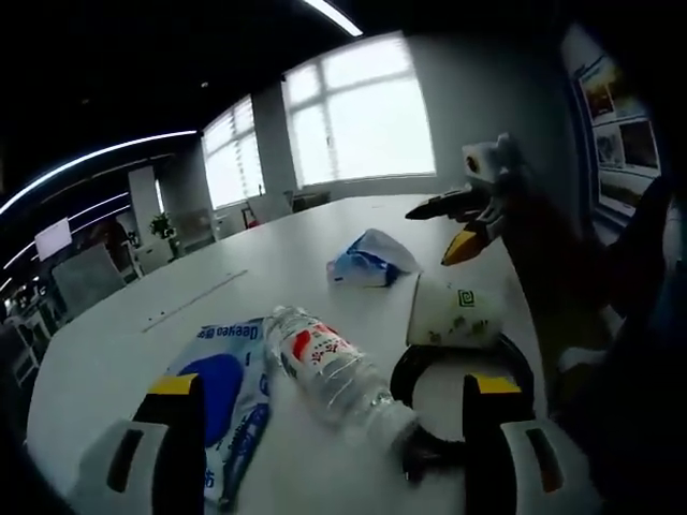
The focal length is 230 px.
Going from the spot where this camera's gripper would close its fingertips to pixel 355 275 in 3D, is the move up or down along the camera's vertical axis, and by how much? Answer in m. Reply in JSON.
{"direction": "up", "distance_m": 0.047}

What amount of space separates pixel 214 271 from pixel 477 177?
644 mm

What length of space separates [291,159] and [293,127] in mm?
477

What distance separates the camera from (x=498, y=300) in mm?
164

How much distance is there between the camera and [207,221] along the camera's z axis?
91.64 inches

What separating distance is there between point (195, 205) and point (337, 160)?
3800 mm

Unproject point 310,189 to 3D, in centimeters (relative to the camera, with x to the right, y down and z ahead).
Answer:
(-39.1, -111.1, 285.9)

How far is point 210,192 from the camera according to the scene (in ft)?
13.676

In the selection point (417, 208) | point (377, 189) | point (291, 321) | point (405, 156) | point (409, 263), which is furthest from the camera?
point (377, 189)

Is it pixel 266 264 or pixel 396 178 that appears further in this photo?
pixel 396 178

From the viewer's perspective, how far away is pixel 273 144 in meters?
2.837

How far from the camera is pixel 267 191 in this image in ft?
10.758

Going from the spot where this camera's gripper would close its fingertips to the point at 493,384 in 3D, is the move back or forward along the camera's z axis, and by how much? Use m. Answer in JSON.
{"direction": "back", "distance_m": 0.050}

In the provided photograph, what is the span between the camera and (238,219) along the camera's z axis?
360.3 cm

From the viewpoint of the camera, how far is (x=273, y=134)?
9.028 feet

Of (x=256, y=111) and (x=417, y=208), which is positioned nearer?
(x=417, y=208)

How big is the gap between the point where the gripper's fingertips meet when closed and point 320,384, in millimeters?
30

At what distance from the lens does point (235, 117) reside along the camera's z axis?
3.006 m

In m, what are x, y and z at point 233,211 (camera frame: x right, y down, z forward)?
(-1.965, -1.127, 3.756)

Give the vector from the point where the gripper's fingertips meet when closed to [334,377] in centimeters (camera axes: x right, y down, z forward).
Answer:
(-0.1, 1.8, 1.4)

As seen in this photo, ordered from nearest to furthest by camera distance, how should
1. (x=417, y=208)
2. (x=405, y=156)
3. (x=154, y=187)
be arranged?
(x=417, y=208)
(x=405, y=156)
(x=154, y=187)

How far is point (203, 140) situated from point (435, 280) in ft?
17.922

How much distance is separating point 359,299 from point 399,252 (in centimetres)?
15.1

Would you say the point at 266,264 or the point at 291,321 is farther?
the point at 266,264

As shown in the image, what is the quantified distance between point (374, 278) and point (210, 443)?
1.016 ft

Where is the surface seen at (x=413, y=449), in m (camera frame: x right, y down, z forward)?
(0.049, 0.117, 0.112)

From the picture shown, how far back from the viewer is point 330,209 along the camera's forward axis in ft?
4.509
